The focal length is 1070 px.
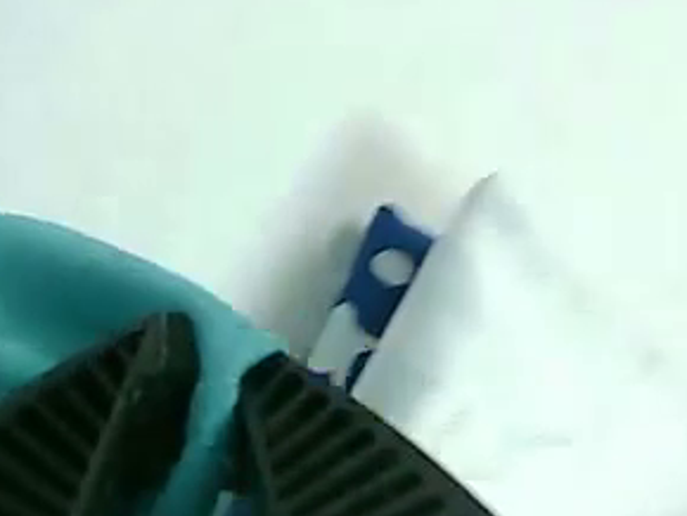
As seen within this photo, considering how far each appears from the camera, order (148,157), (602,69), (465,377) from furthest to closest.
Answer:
(602,69)
(148,157)
(465,377)

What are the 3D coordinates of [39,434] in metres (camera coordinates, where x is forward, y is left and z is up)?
(0.110, 0.032, -0.018)

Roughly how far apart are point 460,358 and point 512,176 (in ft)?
0.324

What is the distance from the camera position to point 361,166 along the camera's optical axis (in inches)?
12.57

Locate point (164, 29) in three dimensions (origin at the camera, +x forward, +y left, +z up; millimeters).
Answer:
(304, 52, 66)

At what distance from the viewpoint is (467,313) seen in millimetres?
260

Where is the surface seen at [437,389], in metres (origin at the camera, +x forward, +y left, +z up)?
(0.252, -0.021, -0.030)

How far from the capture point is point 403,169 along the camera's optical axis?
32.4 cm

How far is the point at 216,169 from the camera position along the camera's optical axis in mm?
303

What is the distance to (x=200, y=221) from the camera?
0.981 feet

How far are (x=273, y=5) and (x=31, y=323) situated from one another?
0.190 m

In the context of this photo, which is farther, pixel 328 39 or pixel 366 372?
pixel 328 39

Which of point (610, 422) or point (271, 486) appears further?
point (610, 422)

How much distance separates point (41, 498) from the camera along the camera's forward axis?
0.327ft

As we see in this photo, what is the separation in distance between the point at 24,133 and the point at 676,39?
0.718ft

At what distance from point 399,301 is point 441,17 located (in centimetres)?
9.9

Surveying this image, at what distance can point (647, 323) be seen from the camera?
0.911 feet

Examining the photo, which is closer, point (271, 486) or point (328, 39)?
point (271, 486)

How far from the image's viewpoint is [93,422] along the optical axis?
11.2cm

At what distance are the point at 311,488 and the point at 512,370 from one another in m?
0.161

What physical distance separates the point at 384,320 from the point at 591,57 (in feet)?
0.410

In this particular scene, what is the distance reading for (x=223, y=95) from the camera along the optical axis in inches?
12.10

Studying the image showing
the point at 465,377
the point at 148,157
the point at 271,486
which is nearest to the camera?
the point at 271,486
